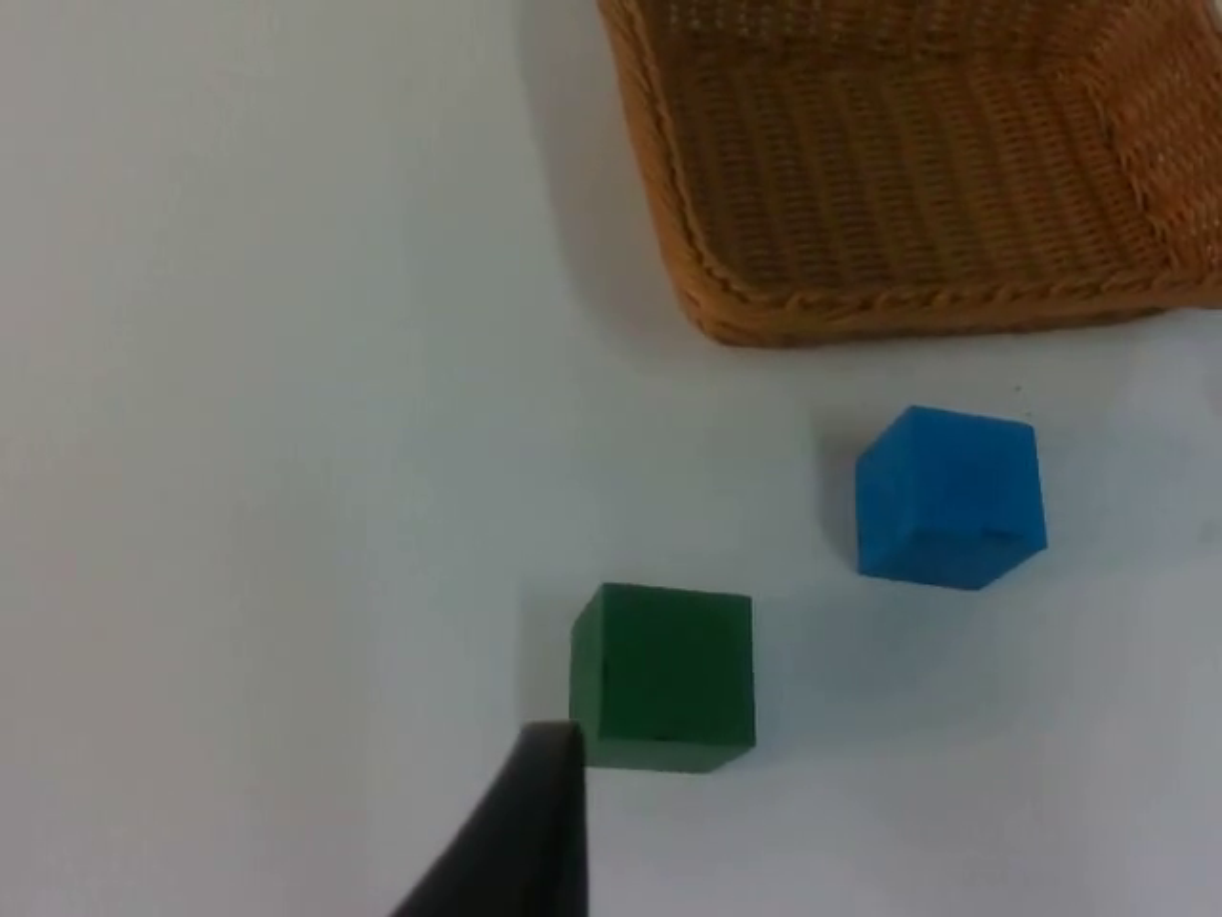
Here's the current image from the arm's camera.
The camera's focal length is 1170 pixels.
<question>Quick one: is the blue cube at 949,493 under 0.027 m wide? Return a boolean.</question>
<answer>False</answer>
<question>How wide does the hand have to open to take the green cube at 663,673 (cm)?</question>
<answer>Approx. 6.1 cm</answer>
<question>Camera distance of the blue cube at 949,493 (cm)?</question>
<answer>Approx. 41.1 cm</answer>
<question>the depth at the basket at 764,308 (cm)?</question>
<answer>Approx. 40.7 cm</answer>
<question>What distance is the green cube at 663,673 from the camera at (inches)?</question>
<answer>Approx. 14.1 in</answer>
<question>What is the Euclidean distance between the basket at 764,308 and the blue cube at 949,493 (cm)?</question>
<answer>Approx. 9.2 cm</answer>
